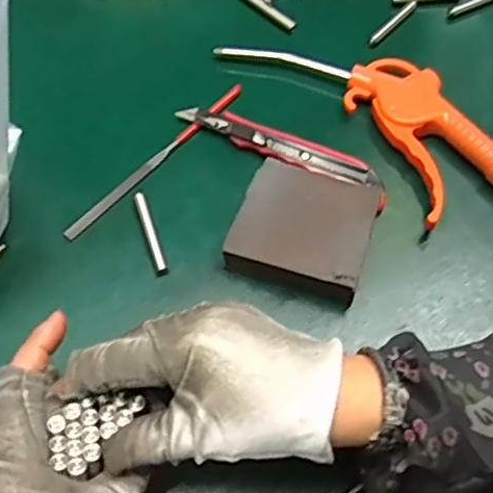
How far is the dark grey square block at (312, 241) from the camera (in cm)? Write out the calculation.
Edges: (234, 217), (366, 257)
True size parallel to the image plane: about 8.4 cm
Size in pixels = sqrt((366 - 234)^2 + (257 - 217)^2) = 138 px
Focal length: about 650 px
Depth = focal length * true size / size in pixels = 650 * 8.4 / 138 = 39.6 cm
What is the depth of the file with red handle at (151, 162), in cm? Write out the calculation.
Edges: (65, 238), (241, 88)
True size parallel to the image plane: about 15.2 cm
Size in pixels = sqrt((241 - 65)^2 + (238 - 88)^2) = 231 px
Depth = focal length * true size / size in pixels = 650 * 15.2 / 231 = 42.8 cm
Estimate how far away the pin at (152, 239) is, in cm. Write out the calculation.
Edges: (137, 192), (163, 275)
True size parallel to the image plane: about 5.4 cm
Size in pixels = sqrt((163 - 137)^2 + (275 - 192)^2) = 87 px
Depth = focal length * true size / size in pixels = 650 * 5.4 / 87 = 40.3 cm
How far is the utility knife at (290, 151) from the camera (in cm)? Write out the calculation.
Edges: (180, 110), (381, 184)
True size parallel to the image plane: about 14.1 cm
Size in pixels = sqrt((381 - 180)^2 + (184 - 110)^2) = 214 px
Depth = focal length * true size / size in pixels = 650 * 14.1 / 214 = 42.8 cm
